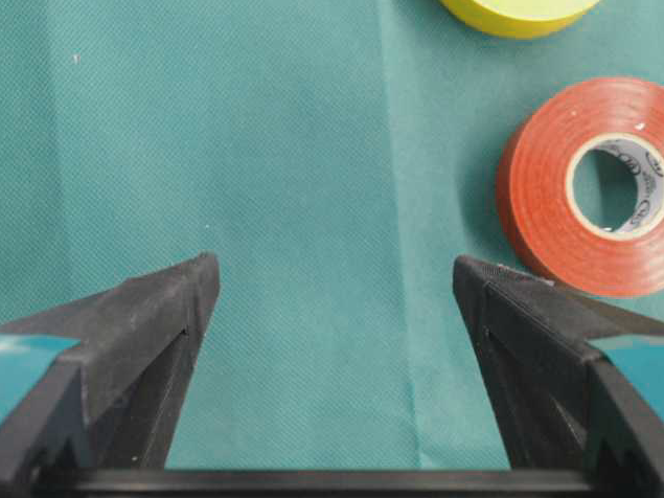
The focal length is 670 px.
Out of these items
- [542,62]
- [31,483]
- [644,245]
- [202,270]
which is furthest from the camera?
[542,62]

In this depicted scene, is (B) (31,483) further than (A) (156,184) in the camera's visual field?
No

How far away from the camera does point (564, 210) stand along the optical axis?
223mm

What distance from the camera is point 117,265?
0.753ft

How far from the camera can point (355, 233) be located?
0.777 feet

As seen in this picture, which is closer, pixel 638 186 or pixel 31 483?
pixel 31 483

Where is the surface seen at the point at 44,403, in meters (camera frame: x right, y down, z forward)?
(-0.038, 0.021, 0.088)

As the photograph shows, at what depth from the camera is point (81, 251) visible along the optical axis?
0.750 feet

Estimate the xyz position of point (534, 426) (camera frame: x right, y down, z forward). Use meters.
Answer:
(0.039, 0.034, 0.127)

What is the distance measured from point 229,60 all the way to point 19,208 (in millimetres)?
90

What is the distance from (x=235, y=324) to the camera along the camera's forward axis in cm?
23.2

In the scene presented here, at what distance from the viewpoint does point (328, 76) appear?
0.782 ft

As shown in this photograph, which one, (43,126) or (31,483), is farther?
(43,126)

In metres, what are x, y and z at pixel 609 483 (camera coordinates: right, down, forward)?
(0.037, 0.031, 0.088)

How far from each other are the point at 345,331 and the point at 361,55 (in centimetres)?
9.9

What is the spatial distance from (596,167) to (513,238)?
4.4cm

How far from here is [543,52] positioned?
245 mm

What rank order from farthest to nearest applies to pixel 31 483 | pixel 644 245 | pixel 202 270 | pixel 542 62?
1. pixel 542 62
2. pixel 644 245
3. pixel 202 270
4. pixel 31 483

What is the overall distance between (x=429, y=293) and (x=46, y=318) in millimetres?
151

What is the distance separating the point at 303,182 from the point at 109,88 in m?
0.076

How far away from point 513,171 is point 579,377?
5.30 inches

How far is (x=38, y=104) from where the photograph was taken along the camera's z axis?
229mm

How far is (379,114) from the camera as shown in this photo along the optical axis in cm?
23.9
